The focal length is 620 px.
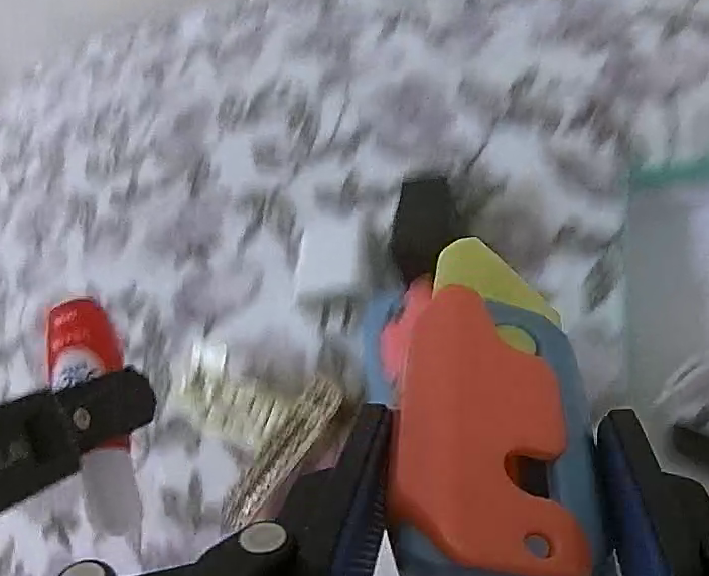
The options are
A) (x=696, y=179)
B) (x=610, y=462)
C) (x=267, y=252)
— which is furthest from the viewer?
(x=267, y=252)

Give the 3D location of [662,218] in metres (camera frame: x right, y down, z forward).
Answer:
(0.140, -0.032, 0.259)

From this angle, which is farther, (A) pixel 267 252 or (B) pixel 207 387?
(A) pixel 267 252

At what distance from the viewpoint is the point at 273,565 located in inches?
3.00

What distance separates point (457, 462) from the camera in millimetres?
96

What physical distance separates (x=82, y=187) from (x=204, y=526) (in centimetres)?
33.6

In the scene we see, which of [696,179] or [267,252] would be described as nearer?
[696,179]

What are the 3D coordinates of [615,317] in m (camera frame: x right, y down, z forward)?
(0.111, 0.014, 0.249)

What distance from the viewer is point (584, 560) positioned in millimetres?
88

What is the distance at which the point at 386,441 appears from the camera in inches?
4.23

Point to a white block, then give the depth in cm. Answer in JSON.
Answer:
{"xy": [334, 261], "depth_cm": 29.7}

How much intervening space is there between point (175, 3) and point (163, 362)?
19.07 inches

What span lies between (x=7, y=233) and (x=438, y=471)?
0.55 metres

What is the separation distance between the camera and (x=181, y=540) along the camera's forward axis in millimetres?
277

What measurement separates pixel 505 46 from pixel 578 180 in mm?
131

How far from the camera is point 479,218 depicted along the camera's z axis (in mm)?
306

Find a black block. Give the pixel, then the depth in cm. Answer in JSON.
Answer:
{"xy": [425, 210], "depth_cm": 27.4}

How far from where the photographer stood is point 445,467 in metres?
0.10

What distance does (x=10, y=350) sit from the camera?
41.7cm
